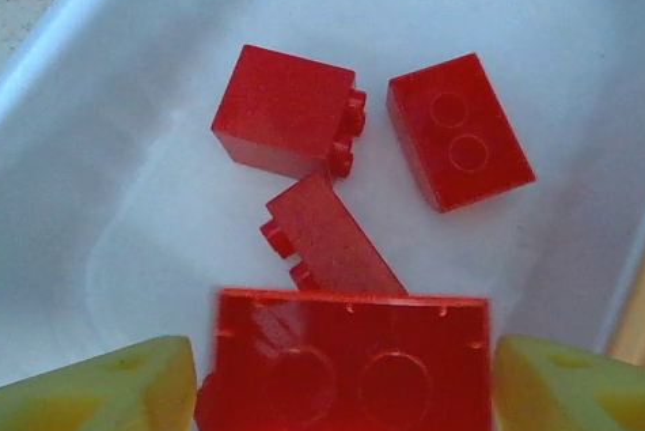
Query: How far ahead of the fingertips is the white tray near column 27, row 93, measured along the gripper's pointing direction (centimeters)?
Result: approximately 7.1 centimeters
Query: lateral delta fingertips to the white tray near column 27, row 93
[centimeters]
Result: left 8.7 centimeters
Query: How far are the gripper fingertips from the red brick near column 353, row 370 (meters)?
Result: approximately 0.003 meters
